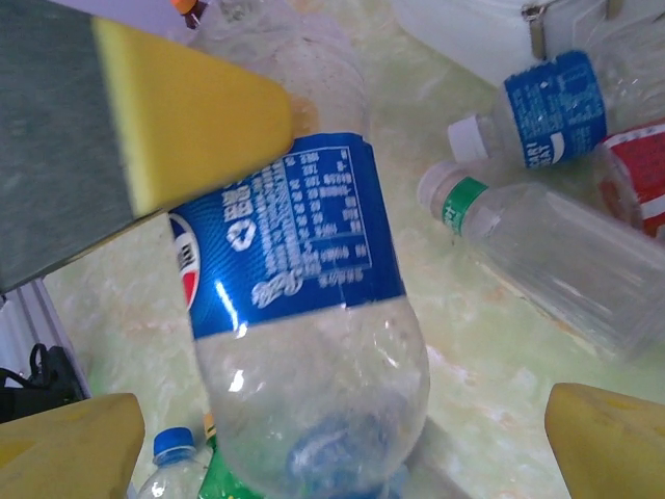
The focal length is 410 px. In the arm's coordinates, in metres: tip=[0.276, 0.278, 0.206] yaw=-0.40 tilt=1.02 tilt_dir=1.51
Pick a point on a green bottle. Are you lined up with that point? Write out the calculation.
Green bottle: pixel (220, 483)
Going straight down, the gripper lands at: (343, 408)
Error right in the image ≈ -0.163 m
Error up in the image ≈ -0.020 m
Image right, in the arm's axes = (cos(yaw), sin(yaw)) = (cos(-0.40), sin(-0.40)) = (0.921, -0.389)
Image up, in the arm's axes = (-sin(yaw), cos(yaw)) = (0.389, 0.921)
Move = error right * image right + error up * image up = -0.163 * (0.921, -0.389) + (-0.020) * (0.389, 0.921) = (-0.158, 0.045) m
New position = tip + move = (0.276, 0.278) + (-0.158, 0.045) = (0.118, 0.323) m
Distance to move = sqrt((-0.158)^2 + 0.045^2) = 0.164 m
Lined up (within 0.02 m)? 0.164 >= 0.02, so no
